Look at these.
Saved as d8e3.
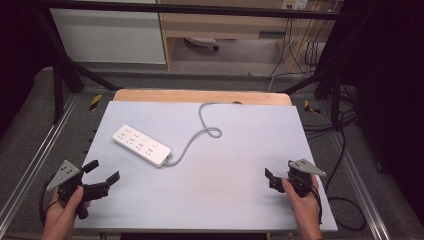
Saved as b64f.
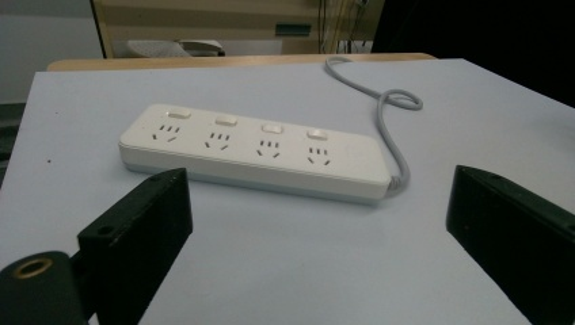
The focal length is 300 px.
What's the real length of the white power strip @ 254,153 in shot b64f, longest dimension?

My estimate is 0.217 m.

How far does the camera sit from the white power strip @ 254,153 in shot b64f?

About 0.237 m.

